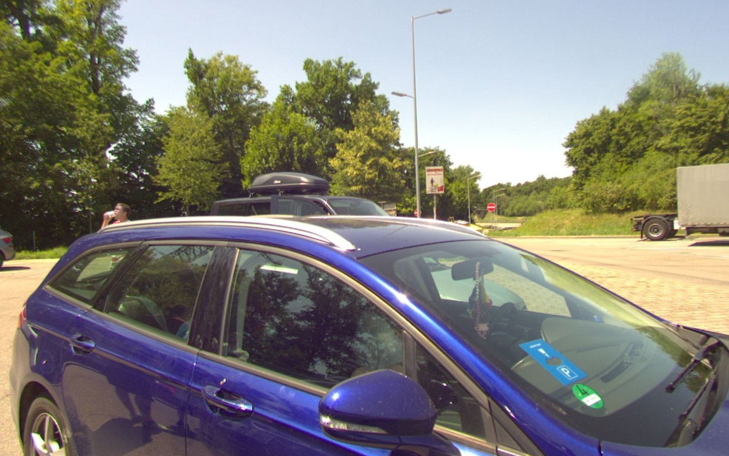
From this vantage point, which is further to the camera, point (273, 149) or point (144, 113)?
point (144, 113)

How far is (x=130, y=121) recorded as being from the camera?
3918cm

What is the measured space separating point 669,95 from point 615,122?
4959 mm

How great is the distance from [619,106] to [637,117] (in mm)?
2325

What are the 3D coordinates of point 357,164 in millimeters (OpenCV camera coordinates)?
(-359, -2919, 23714)

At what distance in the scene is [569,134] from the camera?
50.2m

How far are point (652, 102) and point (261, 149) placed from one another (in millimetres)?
34280

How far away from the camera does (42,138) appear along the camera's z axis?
2471 cm

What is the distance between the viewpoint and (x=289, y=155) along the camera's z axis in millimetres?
34438

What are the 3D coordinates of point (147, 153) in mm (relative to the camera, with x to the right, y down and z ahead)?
(-16400, -5522, 37034)

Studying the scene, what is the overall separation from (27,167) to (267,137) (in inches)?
601

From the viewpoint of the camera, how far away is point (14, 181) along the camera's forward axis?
77.4 ft

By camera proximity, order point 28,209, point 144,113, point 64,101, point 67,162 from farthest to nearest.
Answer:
point 144,113 → point 64,101 → point 28,209 → point 67,162

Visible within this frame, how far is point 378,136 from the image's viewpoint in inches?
953

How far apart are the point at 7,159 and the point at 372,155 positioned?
19.8 m

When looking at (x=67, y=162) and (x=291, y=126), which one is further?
(x=291, y=126)

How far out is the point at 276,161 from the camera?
3403cm

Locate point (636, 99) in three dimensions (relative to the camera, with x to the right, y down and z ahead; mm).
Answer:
(26801, -12384, 50578)

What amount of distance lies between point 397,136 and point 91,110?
19.1 m

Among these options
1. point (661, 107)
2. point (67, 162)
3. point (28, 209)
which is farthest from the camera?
point (661, 107)

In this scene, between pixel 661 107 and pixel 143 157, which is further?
pixel 661 107

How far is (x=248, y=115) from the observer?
53.4 m

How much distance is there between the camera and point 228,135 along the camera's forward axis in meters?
49.0
